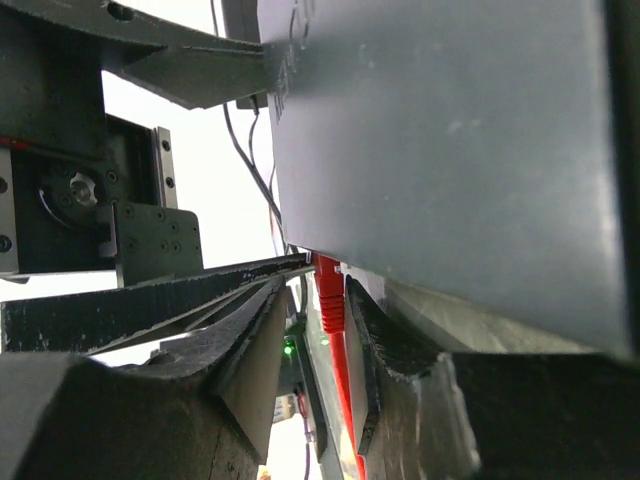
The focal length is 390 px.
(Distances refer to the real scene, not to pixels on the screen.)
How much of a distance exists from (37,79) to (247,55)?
0.259 feet

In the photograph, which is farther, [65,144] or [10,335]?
[65,144]

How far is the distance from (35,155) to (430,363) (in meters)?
0.166

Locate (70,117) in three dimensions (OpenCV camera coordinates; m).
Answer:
(-0.102, -0.048, 0.154)

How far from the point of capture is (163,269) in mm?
184

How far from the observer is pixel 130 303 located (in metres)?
0.137

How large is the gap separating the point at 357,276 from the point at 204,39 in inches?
4.56

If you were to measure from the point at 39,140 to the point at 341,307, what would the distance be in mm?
127

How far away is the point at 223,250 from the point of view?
68.8cm

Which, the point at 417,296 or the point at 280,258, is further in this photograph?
the point at 280,258

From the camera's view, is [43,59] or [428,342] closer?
[428,342]

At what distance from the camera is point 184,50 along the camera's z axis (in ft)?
0.518

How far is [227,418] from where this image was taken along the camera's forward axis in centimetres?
7.5

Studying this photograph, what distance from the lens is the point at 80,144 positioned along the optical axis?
15.6cm

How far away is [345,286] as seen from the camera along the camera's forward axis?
5.69 inches

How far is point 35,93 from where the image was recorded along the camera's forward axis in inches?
5.61

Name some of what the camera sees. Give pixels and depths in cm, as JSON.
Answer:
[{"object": "red plug", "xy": [328, 300], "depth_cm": 15.0}]

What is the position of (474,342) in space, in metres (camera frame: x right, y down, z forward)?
(0.030, 0.021, 0.080)
